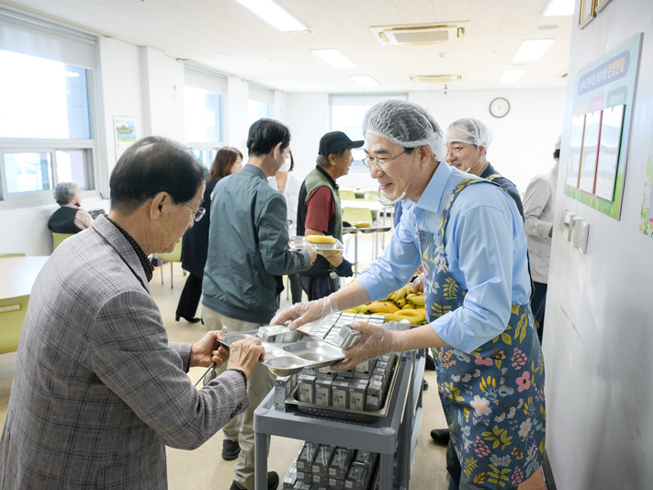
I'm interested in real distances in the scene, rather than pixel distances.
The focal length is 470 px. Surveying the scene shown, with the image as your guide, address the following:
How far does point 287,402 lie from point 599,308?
1.07 m

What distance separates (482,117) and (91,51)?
28.3 ft

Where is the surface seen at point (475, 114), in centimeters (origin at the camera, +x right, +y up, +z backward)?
(353, 310, -1117)

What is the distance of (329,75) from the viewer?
8953 millimetres

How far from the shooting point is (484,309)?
3.89 ft

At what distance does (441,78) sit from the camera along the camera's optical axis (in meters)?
9.08

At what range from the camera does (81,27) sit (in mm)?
5293

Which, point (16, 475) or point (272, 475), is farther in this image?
point (272, 475)

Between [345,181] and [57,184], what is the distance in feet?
26.3

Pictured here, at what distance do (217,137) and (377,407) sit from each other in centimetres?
862

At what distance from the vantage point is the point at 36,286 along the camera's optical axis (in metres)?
1.06

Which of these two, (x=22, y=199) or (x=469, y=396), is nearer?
(x=469, y=396)

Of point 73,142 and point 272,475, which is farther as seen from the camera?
point 73,142

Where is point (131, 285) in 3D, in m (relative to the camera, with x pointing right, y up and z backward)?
(-0.39, -0.08, -0.94)

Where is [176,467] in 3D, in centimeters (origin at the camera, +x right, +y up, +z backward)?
(-78, -115, -244)

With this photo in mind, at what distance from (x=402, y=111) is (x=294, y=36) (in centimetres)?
488

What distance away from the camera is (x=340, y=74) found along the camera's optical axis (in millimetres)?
8704

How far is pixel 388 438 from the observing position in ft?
4.50

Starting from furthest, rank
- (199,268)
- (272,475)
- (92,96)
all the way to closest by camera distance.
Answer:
(92,96) → (199,268) → (272,475)

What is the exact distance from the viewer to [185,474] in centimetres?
237

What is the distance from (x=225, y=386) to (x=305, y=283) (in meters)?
1.85

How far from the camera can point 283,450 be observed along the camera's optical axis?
2.60 m

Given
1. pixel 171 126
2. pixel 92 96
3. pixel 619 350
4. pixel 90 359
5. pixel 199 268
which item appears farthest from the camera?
pixel 171 126
